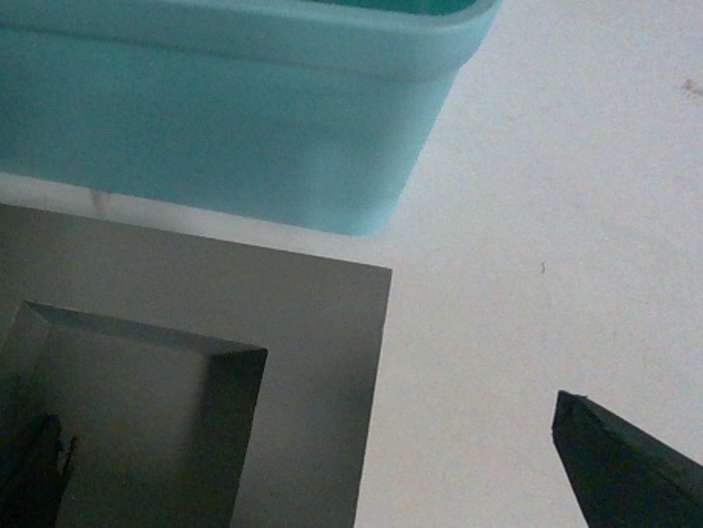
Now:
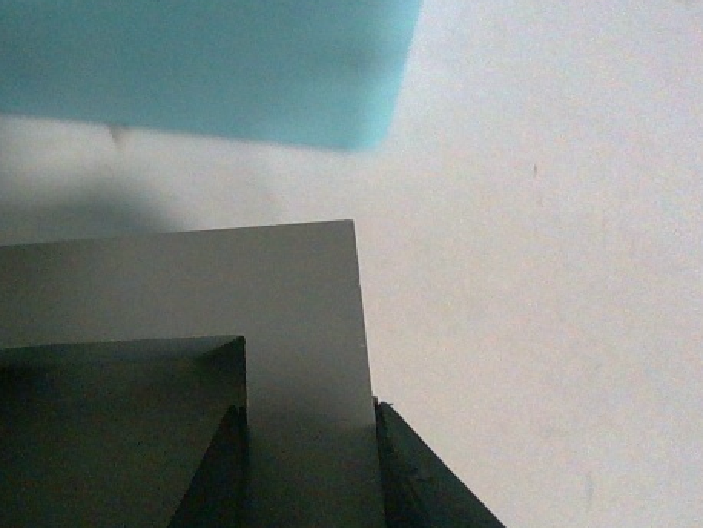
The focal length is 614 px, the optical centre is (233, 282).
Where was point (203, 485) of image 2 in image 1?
on the gripper
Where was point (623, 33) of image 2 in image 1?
[634, 129]
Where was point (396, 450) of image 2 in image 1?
on the gripper
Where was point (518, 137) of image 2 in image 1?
[526, 230]
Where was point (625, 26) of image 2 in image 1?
[636, 123]
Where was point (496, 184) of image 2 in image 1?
[502, 279]
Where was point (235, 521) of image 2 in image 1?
on the gripper
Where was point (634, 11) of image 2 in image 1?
[645, 108]
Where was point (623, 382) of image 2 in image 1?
hidden
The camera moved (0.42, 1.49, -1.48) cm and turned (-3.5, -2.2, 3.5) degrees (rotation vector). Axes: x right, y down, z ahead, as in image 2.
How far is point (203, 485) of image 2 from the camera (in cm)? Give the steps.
Same point in image 1: it moves with the camera, so can't triangulate
Depth by eye ≈ 7.9 cm
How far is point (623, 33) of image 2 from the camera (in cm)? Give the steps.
Same point in image 1: (634, 129)
Lens distortion: small
With the camera's turn undone = (634, 129) rotated by (3.5, 2.2, -3.5) degrees = (665, 58)
Parallax in x = 665 − 623 = 42 px
Pixels from centre = 665 − 233 = 432 px
Depth = (focal length × move right − pixels from centre × move ahead) ÷ parallax = (614 × 0.42 − 432 × (-1.48)) ÷ 42 = (257.88 − (-639.36)) ÷ 42 = 897.24 ÷ 42 = 21.4 cm
